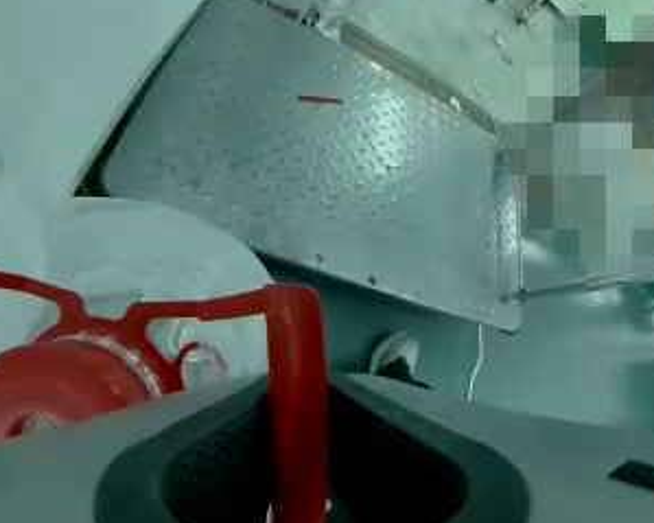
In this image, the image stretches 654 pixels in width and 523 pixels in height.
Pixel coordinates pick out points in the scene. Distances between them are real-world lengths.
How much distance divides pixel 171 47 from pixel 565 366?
1786mm

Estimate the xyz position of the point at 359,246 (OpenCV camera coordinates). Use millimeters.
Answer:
(68, -31, 685)

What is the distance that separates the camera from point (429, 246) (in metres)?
0.77

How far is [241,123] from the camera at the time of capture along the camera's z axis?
0.61 metres

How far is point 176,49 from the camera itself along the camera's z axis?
0.57 m

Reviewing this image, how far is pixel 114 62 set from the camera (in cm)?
42.2

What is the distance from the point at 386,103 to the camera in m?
0.81

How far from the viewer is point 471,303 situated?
31.51 inches

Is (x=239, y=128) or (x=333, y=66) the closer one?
(x=239, y=128)

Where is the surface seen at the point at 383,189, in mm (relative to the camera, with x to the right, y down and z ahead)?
(132, -164, 741)

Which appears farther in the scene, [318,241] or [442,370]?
[442,370]

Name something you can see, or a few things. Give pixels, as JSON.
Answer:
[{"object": "thin red carrying handle", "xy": [294, 403]}, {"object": "red cap", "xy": [38, 399]}]

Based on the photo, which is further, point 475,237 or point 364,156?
point 475,237

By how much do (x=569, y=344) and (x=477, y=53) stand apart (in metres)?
2.18

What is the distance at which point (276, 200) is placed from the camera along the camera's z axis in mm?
619

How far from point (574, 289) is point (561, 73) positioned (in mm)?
3919

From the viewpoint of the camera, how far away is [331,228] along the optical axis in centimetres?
66.2

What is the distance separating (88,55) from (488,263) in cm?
97.5
